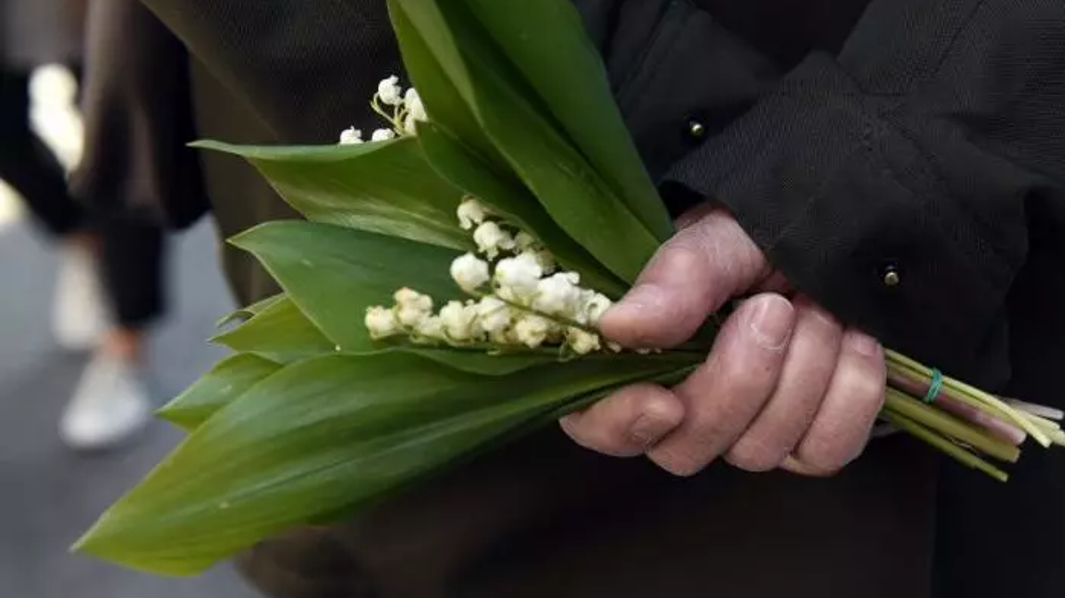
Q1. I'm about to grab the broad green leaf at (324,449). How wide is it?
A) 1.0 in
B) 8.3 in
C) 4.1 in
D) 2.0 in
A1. D

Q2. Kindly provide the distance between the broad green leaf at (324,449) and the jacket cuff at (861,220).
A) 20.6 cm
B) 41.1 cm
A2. A

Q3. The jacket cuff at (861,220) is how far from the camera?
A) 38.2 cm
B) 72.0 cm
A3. B

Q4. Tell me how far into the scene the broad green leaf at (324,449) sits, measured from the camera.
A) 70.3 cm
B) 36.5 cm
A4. A

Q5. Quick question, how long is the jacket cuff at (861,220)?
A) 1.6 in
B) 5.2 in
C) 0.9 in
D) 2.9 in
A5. B

